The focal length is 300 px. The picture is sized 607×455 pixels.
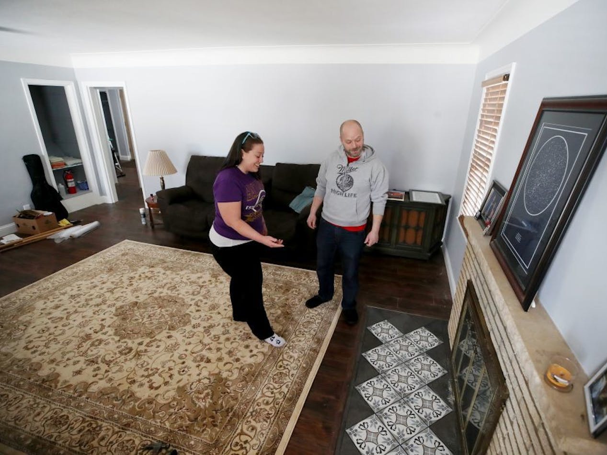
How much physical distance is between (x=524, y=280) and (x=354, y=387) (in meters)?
1.26

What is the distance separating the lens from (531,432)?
0.87 metres

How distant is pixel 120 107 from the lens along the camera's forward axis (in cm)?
812

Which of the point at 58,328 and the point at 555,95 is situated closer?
the point at 555,95

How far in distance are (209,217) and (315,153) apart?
157 cm

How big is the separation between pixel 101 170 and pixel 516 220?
589 centimetres

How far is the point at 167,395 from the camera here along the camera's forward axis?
192 cm

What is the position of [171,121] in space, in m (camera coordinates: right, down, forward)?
(-1.90, -1.54, 4.52)

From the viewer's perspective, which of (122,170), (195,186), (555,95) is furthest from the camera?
(122,170)

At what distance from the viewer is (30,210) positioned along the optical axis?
435 cm

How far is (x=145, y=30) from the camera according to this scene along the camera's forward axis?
9.81ft

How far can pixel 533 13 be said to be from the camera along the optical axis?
1586 mm

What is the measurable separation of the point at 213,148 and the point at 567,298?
4.33 m

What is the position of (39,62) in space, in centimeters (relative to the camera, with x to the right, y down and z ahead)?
(-358, -225, 432)

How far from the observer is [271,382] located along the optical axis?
1.98 metres

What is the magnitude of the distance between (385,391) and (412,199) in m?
2.09

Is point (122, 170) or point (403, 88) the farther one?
point (122, 170)

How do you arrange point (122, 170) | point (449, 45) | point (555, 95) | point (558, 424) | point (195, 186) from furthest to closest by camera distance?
point (122, 170)
point (195, 186)
point (449, 45)
point (555, 95)
point (558, 424)

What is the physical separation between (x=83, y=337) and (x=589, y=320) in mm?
3002

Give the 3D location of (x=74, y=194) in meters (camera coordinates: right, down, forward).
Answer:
(-3.65, -0.52, 5.05)

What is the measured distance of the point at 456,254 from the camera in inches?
114

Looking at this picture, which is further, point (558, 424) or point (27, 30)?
point (27, 30)

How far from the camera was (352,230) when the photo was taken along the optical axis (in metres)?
2.19
